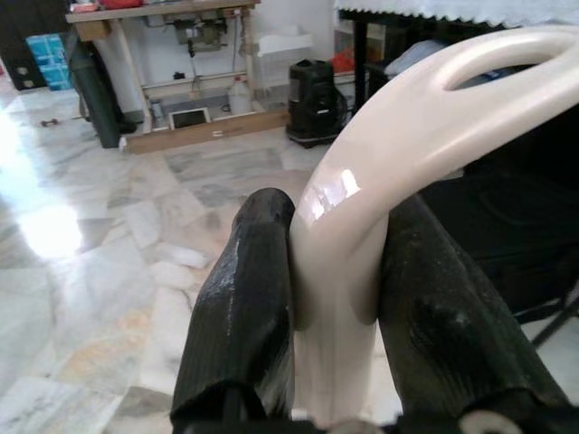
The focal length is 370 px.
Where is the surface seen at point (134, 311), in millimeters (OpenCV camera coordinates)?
(-461, 306, 1072)

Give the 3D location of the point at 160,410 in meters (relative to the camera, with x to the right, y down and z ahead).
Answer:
(-0.296, 0.465, 0.826)

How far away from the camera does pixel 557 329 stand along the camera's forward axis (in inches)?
36.42

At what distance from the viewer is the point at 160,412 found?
82.2cm

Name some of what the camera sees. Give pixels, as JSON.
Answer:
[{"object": "workbench", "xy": [163, 12]}]

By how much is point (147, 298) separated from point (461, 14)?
1376mm

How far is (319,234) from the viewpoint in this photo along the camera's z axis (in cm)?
6.6

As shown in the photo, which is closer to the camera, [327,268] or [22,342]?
[327,268]

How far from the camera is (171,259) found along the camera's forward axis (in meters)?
1.26

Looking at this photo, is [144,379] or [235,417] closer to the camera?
[235,417]

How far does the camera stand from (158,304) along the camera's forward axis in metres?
1.09

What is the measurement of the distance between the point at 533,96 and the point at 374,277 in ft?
0.18

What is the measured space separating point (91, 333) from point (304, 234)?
115.3 centimetres

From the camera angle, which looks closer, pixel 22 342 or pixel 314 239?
pixel 314 239

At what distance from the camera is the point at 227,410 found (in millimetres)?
81

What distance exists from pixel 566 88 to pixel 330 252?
0.07 metres

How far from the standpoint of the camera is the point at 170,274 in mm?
1198

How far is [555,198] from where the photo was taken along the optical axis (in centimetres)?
100.0
